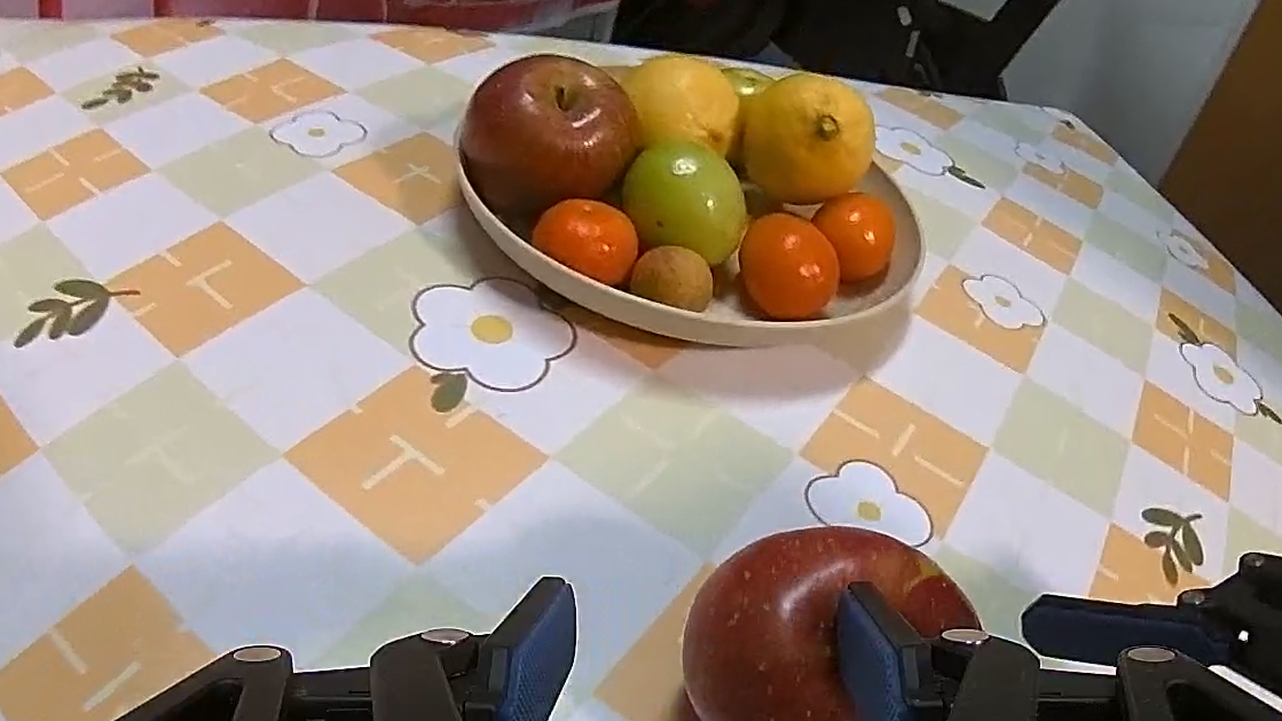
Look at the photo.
1. how wide the green apple seen at 684,198 is, in centimetres?
Approximately 4.6 centimetres.
2. Could you check which is nearer to the camera, the dark red apple seen at 761,674 or the green apple seen at 684,198?
The dark red apple.
3. what depth is the plate seen at 729,322 at
Measure in centimetres.
Approximately 27.6 centimetres.
